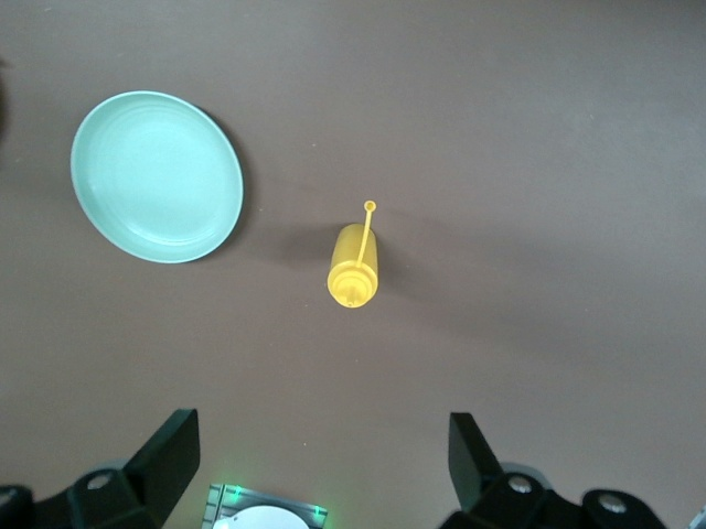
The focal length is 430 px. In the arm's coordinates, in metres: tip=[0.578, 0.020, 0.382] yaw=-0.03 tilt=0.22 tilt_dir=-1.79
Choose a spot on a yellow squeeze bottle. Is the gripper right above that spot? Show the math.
Yellow squeeze bottle: at (354, 261)
Spot straight below the gripper: (356, 213)
Gap right in the picture ≈ 0.003 m
Gap up in the picture ≈ -0.017 m
Picture right, in the arm's axes = (cos(yaw), sin(yaw)) = (cos(-0.03), sin(-0.03)) = (1.000, -0.030)
Picture up, in the arm's axes = (-sin(yaw), cos(yaw)) = (0.030, 1.000)
Move = gap right * picture right + gap up * picture up = 0.003 * (1.000, -0.030) + (-0.017) * (0.030, 1.000) = (0.002, -0.017) m
New position = tip + move = (0.578, 0.020) + (0.002, -0.017) = (0.580, 0.003) m
Length of the move = sqrt(0.002^2 + (-0.017)^2) = 0.017 m
Lined up (within 0.02 m)? 0.017 < 0.02, so yes
